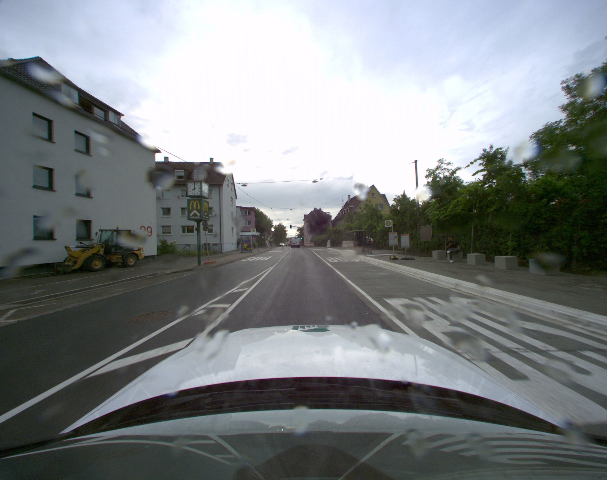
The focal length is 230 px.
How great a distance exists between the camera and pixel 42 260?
1271 cm

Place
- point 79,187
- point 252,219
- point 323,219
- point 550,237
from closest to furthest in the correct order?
point 550,237 < point 79,187 < point 252,219 < point 323,219

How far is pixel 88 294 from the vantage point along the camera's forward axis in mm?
7890

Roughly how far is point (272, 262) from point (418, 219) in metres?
13.0

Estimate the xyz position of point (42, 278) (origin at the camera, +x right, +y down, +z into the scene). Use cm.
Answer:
(-1358, 200, 1161)

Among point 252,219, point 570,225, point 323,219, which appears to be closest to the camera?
point 570,225

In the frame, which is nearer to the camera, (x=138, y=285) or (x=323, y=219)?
(x=138, y=285)

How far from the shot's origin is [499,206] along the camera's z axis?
1237cm

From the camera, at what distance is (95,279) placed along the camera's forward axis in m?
11.1

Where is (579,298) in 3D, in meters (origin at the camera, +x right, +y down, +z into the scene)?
(5.83, 1.27, 4.88)

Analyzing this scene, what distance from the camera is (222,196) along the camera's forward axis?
110 feet

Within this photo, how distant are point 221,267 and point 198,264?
320cm

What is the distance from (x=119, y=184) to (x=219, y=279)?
1451cm

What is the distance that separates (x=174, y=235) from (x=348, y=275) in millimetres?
31007

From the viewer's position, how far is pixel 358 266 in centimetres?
1297

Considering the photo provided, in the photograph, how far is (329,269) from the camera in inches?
472

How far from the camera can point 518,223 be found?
9967 mm

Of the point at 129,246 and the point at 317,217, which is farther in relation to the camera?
the point at 317,217

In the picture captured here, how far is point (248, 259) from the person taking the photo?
19466 mm

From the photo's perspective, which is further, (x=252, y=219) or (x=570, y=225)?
(x=252, y=219)

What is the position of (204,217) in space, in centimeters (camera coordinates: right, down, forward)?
(-654, -130, 1443)

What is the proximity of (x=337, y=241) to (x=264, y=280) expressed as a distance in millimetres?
35398

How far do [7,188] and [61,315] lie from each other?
1187 cm
